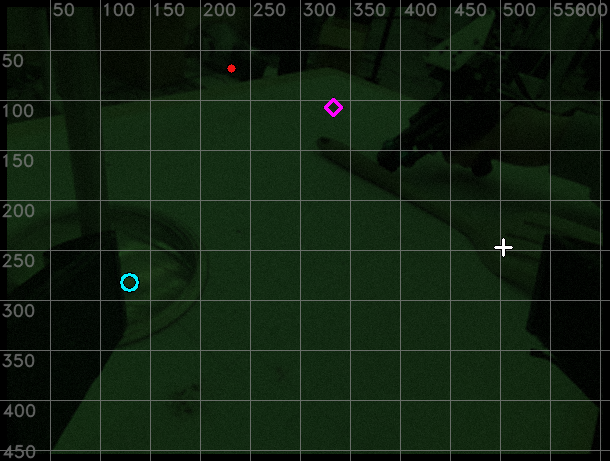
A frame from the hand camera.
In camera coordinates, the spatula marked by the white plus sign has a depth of 40.3 centimeters.
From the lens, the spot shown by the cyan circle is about 27.7 centimeters away.
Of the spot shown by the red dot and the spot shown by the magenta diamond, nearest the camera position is the spot shown by the magenta diamond.
